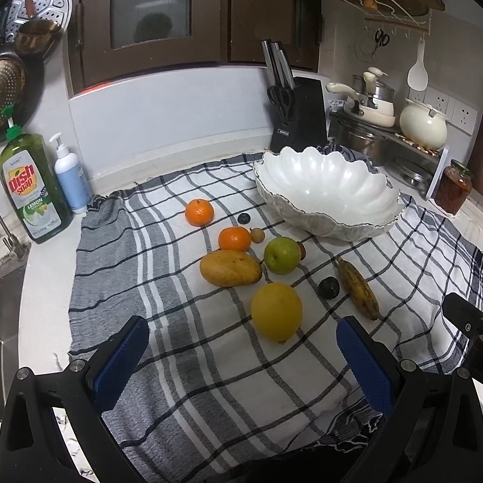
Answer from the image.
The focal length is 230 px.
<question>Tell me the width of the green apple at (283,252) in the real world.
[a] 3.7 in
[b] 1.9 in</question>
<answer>[b]</answer>
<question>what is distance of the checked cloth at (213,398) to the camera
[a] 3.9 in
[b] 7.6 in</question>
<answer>[b]</answer>
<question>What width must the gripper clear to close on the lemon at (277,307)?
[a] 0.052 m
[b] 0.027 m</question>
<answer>[a]</answer>
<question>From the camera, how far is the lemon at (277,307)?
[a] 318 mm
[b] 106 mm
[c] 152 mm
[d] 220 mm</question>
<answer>[d]</answer>
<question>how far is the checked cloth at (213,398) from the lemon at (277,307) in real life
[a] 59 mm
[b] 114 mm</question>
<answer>[b]</answer>
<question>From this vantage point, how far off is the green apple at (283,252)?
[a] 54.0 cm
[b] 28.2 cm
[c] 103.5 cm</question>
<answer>[b]</answer>
